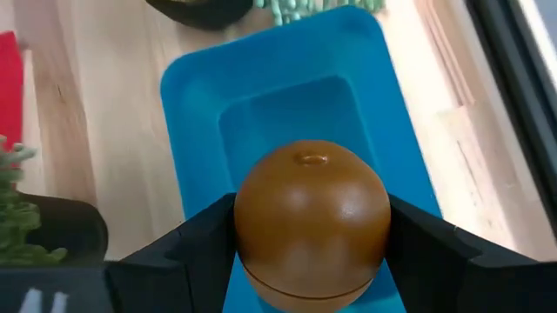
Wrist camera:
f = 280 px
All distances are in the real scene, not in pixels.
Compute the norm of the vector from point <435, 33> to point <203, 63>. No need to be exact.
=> 171 mm.
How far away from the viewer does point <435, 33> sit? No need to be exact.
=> 210 mm.
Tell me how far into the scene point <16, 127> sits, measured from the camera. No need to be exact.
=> 240 mm.
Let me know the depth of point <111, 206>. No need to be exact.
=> 224 mm.
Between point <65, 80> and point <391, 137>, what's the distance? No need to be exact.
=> 269 mm.
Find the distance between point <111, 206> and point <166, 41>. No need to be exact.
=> 143 mm.
